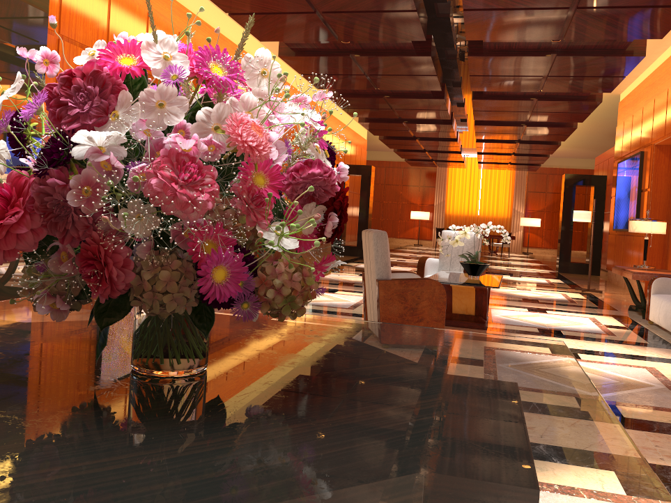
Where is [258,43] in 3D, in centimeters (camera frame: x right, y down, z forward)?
(-141, -384, 1123)

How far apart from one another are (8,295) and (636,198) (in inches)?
403

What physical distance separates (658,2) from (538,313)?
12.4 ft

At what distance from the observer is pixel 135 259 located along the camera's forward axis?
97cm

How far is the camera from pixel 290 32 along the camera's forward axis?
7491 mm

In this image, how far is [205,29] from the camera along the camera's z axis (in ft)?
29.8

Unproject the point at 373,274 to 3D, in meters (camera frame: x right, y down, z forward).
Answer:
(0.31, 0.19, 5.11)

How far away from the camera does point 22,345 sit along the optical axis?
1287 millimetres

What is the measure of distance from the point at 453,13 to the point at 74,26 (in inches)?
211

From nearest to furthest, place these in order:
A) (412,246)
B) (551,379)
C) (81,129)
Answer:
(81,129) < (551,379) < (412,246)

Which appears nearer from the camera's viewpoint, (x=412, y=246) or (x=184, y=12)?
(x=184, y=12)

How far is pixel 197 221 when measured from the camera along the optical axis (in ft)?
3.18

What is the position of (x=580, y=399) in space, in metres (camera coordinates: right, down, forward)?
(0.45, 0.27, 1.15)

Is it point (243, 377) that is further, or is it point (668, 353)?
point (668, 353)

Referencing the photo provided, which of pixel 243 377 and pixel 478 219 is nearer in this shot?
pixel 243 377

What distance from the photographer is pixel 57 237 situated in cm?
95

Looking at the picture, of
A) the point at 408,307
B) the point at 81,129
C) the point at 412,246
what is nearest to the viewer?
the point at 81,129

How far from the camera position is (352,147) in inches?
767

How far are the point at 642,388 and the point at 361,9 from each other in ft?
14.9

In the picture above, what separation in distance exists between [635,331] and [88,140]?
278 inches

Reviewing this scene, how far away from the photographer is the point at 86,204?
2.97ft

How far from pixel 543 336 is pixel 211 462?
232 inches

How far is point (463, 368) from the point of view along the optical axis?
4.38 feet
